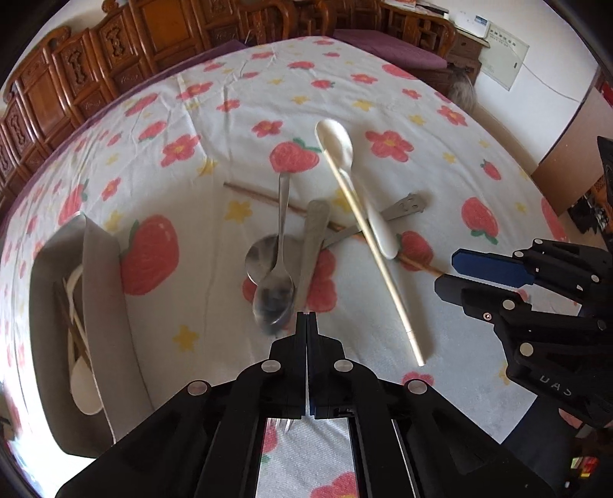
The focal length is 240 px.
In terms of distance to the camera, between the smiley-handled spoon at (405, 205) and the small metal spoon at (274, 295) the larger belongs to the smiley-handled spoon.
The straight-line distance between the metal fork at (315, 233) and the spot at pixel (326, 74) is 0.31 metres.
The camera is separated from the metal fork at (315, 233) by 0.18 metres.
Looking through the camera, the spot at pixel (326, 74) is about 0.30 metres away.
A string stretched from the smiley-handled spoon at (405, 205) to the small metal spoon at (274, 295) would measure 0.13 metres.
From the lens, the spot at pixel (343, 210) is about 0.19 metres away.
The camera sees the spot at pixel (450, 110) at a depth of 0.27 metres.
